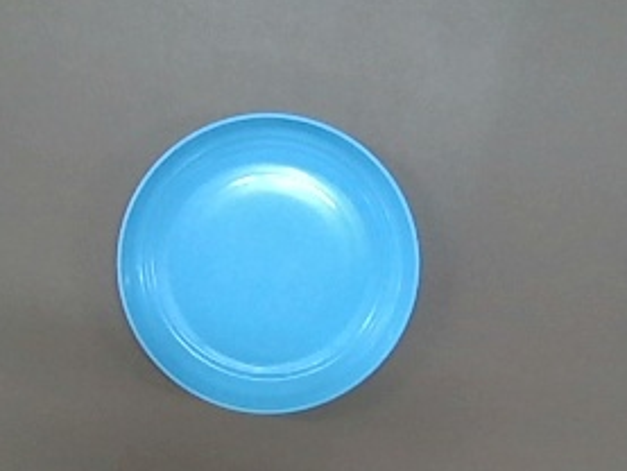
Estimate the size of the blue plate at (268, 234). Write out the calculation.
Real size ≈ 19.8 cm
Edge pixels: (268, 114), (268, 413)
Size in pixels = 413 - 114 = 299 px
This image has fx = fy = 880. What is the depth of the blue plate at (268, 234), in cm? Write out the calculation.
Depth = focal length × real size / size in pixels = 880 × 19.8 / 299 = 58.3 cm
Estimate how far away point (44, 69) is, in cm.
57.2
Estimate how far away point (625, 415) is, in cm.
62.3
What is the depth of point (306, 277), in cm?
59.3
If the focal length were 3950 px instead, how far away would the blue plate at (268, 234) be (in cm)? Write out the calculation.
Depth = focal length × real size / size in pixels = 3950 × 19.8 / 299 = 261.6 cm
